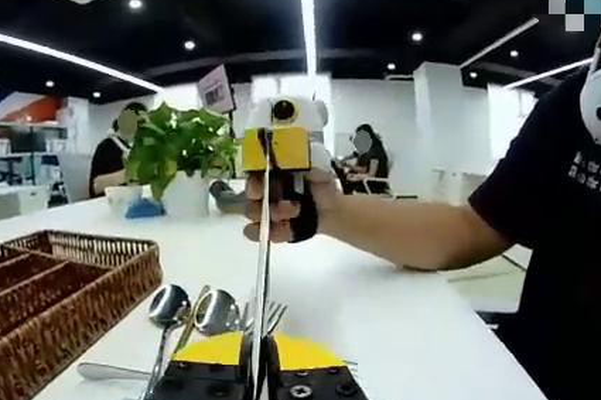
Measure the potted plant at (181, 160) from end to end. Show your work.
Actual span: about 24.3 cm
Endpoints: (133, 143), (220, 174)
Span in the image = sqrt((220 - 133)^2 + (174 - 143)^2) = 92 px
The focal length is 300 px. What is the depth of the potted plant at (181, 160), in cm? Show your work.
Depth = focal length * actual span / span in the image = 300 * 24.3 / 92 = 79.2 cm
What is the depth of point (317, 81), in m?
4.25
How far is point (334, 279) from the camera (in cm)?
34.6
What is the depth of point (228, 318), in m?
0.25
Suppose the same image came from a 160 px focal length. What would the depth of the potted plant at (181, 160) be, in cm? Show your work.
Depth = focal length * actual span / span in the image = 160 * 24.3 / 92 = 42.3 cm
